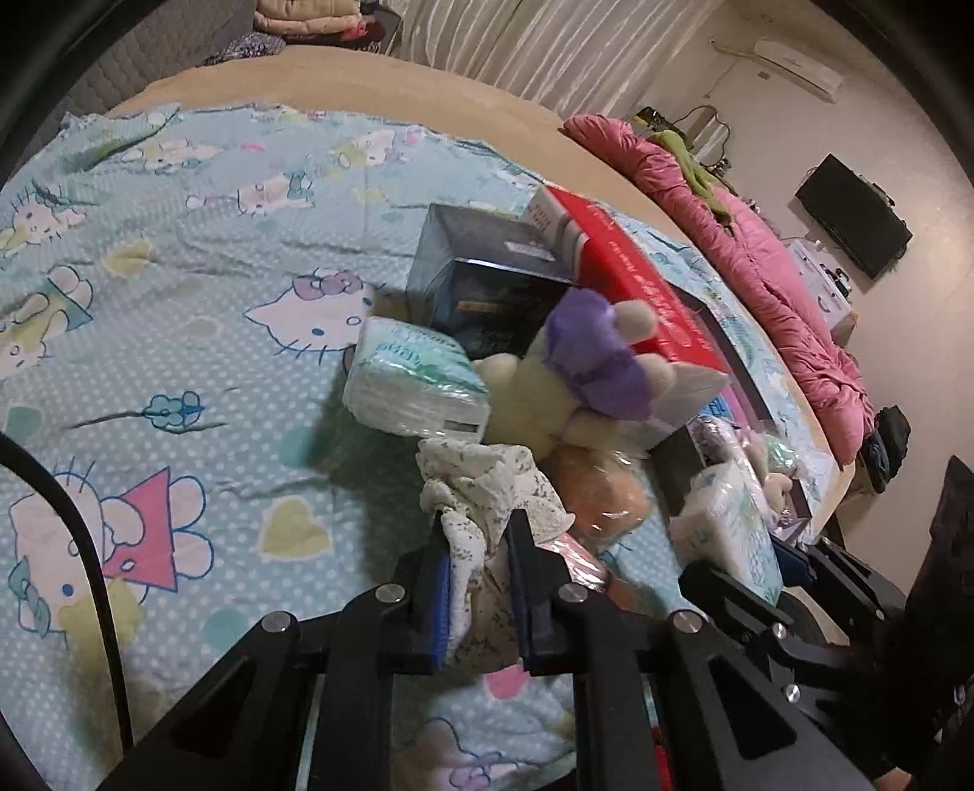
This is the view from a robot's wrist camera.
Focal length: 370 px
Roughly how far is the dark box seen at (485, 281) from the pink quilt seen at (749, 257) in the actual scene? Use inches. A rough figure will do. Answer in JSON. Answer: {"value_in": 41}
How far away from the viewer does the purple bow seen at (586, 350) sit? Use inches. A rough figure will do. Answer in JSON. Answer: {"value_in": 6}
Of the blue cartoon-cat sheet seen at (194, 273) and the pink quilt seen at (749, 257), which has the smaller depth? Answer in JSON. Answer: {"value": "blue cartoon-cat sheet"}
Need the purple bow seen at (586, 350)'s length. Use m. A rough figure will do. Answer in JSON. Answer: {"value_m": 0.06}
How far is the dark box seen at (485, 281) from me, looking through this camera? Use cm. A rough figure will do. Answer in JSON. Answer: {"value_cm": 18}
